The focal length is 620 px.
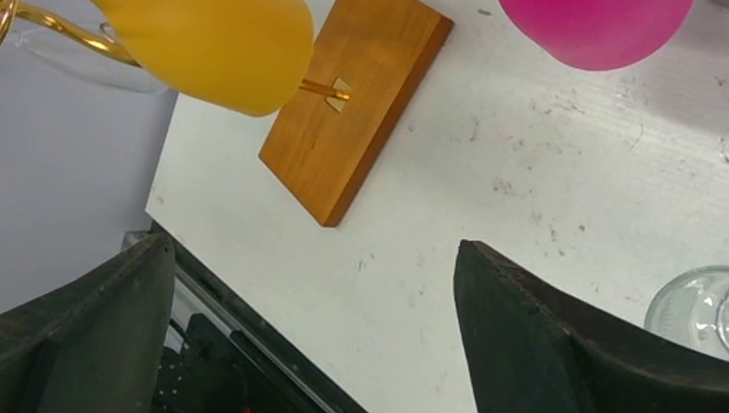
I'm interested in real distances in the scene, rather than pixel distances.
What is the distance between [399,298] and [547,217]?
146mm

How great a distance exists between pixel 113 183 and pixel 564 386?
777mm

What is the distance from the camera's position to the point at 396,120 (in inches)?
21.05

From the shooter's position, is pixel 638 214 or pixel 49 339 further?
pixel 638 214

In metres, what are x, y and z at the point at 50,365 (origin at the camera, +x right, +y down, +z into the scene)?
(-0.041, 0.021, 0.080)

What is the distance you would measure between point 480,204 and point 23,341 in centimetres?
42.6

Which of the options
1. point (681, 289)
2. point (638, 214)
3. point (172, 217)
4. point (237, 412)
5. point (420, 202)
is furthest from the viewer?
point (172, 217)

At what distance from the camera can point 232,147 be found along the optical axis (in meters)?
0.689

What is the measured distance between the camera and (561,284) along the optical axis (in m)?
0.440

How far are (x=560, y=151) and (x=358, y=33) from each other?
0.212m

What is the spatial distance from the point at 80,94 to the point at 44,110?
0.144ft

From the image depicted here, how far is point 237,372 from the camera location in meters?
0.640

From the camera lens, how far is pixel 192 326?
0.702 m

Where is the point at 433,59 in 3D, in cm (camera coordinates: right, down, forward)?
(5.7, -12.4, 51.8)

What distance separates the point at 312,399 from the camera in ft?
1.938

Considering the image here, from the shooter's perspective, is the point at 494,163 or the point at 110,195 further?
the point at 110,195

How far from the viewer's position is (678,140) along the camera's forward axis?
39.6 cm

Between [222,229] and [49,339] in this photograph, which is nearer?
[49,339]

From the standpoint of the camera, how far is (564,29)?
11.24 inches

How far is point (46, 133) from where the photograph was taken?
2.264ft

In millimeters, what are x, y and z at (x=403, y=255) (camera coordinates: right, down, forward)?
(32, 41, 529)

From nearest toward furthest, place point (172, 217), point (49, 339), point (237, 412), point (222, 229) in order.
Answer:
point (49, 339)
point (237, 412)
point (222, 229)
point (172, 217)

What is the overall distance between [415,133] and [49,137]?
445mm
